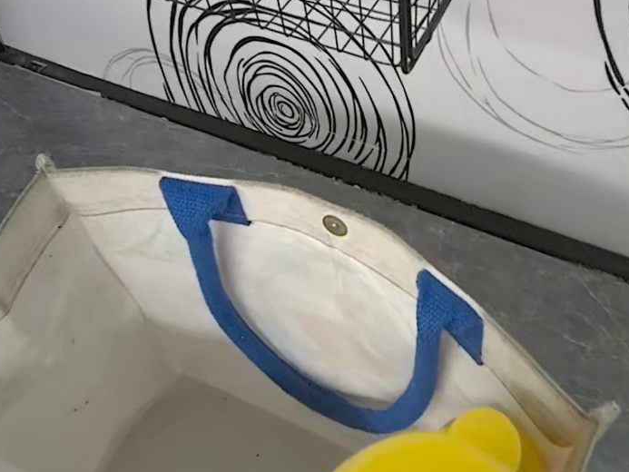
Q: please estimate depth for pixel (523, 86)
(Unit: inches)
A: 18.3 inches
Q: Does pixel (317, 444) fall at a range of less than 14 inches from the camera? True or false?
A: false
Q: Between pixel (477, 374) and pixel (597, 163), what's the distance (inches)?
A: 11.2 inches
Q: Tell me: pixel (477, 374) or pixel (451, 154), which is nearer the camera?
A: pixel (477, 374)
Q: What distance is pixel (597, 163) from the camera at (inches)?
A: 18.8 inches
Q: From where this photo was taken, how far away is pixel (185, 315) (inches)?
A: 17.0 inches
